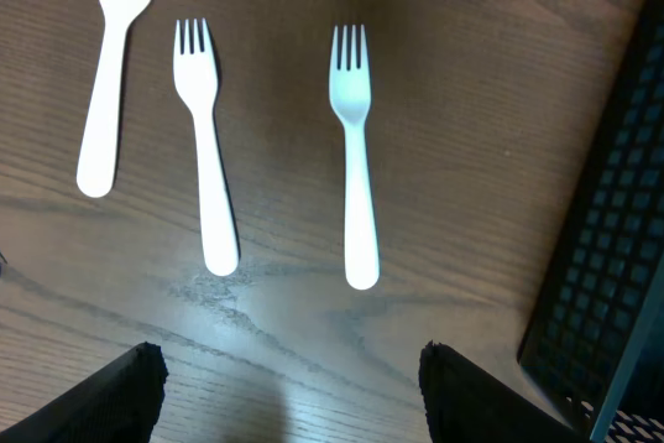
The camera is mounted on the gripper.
**Question:** Sideways move to line up with the black basket at 600,354, please.
**Answer:** 6.4 inches right

**Question:** What's the sideways correction so the jaws line up with the white utensil handle at 361,249?
**Answer:** 1.9 inches right

**Question:** How much reach is still needed along the approach axis to get level with the white fork at 350,76?
**Answer:** 7.4 inches

**Question:** gripper has to go right for the white fork at 350,76? (Y/N)
**Answer:** Y

**Question:** Checking: how far is the black basket at 600,354 from my camera right now?
**Answer:** 8.1 inches

